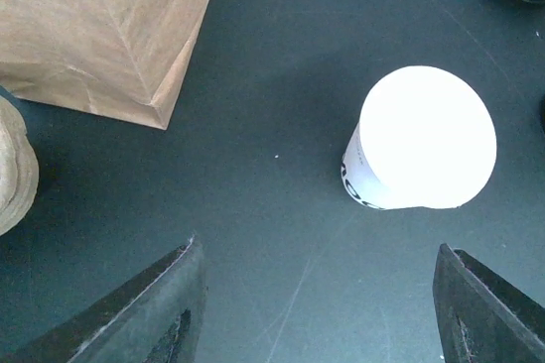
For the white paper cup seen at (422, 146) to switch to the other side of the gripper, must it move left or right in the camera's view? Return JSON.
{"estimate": "left"}

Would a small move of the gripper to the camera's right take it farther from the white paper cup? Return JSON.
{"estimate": "no"}

